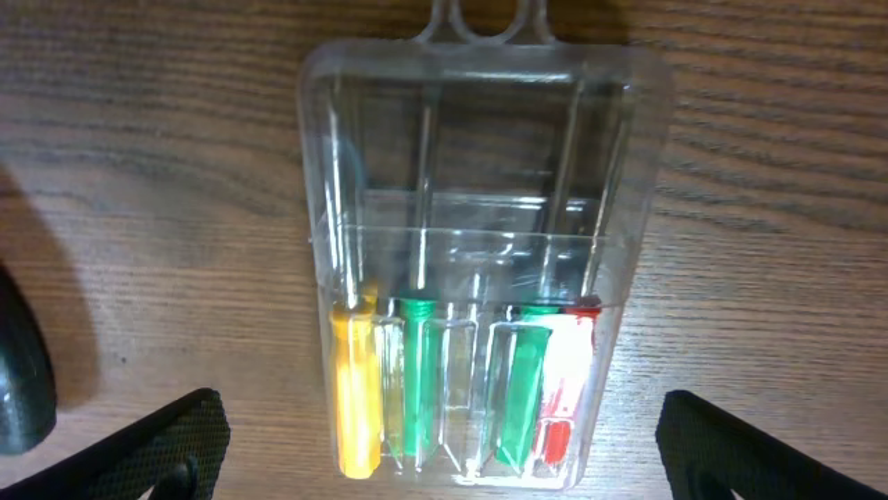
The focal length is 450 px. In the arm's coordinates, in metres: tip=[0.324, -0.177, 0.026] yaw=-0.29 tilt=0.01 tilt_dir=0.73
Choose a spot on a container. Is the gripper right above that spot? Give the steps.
Container: at (482, 139)
Where the gripper would land: (439, 337)
Gap right in the picture ≈ 0.010 m
Gap up in the picture ≈ 0.051 m
Picture right, in the arm's axes = (cos(yaw), sin(yaw)) = (cos(-0.29), sin(-0.29)) = (0.958, -0.286)
Picture up, in the arm's axes = (-sin(yaw), cos(yaw)) = (0.286, 0.958)
Move = gap right × picture right + gap up × picture up = 0.010 × (0.958, -0.286) + 0.051 × (0.286, 0.958) = (0.024, 0.046) m
Goal = tip + move = (0.324, -0.177) + (0.024, 0.046) = (0.348, -0.131) m
Length of the move = √(0.024² + 0.046²) = 0.052 m
Lined up (within 0.02 m)? 0.052 ≥ 0.02, so no
